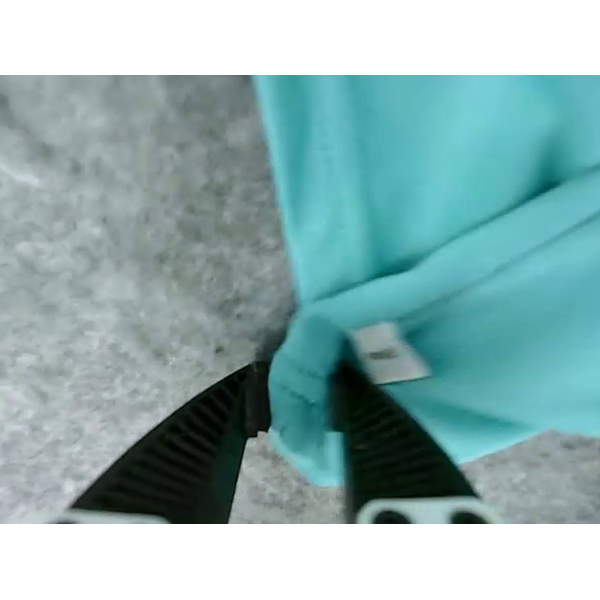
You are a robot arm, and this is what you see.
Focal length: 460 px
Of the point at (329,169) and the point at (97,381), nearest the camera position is the point at (329,169).
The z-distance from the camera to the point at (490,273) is 9.8 centimeters.
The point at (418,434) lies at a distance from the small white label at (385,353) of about 1.9 centimeters.
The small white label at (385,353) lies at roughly 10.8 centimeters from the camera.
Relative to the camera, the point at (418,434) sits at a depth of 9.8 centimeters.
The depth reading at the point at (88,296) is 10.1 centimeters.
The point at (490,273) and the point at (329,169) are 4.1 centimeters apart.
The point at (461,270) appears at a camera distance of 9.7 centimeters.
